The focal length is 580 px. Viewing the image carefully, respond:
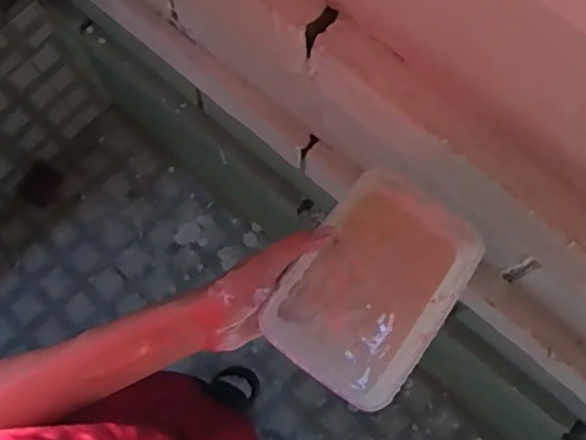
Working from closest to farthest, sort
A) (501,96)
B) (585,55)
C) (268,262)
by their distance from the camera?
(268,262) < (585,55) < (501,96)

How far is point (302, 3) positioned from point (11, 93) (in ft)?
3.242

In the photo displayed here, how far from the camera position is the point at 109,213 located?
5.214 feet

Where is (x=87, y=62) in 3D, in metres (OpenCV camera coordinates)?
(-0.514, -0.394, 1.447)

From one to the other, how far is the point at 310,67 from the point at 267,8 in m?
0.076

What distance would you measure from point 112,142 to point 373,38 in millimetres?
1210

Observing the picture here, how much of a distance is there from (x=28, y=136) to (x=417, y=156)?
116.0 cm

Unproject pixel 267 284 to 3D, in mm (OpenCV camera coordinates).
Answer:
(-18, 47, 418)

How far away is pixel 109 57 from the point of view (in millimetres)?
1228

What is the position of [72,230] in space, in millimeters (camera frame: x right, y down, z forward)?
(-597, 28, 1565)

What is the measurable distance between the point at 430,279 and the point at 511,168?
13.9 centimetres

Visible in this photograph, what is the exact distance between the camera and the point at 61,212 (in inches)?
61.41

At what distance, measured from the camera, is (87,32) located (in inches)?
46.96

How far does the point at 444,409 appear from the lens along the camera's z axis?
149.8cm

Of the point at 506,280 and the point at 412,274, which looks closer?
the point at 412,274

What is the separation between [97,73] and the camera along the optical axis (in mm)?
1497

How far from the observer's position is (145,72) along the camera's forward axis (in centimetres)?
117.6

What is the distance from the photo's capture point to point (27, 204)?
153.4 cm

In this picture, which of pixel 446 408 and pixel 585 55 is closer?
pixel 585 55

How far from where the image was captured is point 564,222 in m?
0.519

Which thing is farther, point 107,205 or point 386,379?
point 107,205

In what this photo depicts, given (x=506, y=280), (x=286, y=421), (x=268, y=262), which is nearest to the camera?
(x=268, y=262)

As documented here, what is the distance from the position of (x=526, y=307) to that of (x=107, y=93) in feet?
4.086
